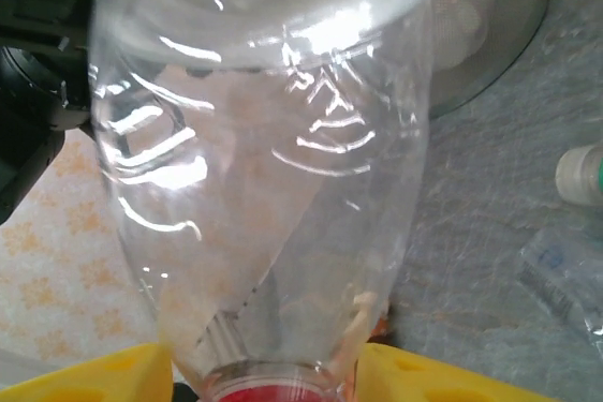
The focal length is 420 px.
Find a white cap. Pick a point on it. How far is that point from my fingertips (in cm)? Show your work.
Where the fingertips would meet: at (265, 363), depth: about 9.3 cm
White cap: at (579, 166), depth: about 27.4 cm
Ahead = object depth - fingertip depth = 27.4 - 9.3 = 18.1 cm
Right of the fingertips: about 20.8 cm
Down from the fingertips: about -6.1 cm
Total distance = sqrt(ahead^2 + right^2 + down^2) = sqrt(18.1^2 + 20.8^2 + (-6.1)^2) = 28.2 cm
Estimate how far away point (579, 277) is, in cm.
23.1
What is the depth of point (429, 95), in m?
0.473
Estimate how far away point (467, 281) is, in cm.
35.5
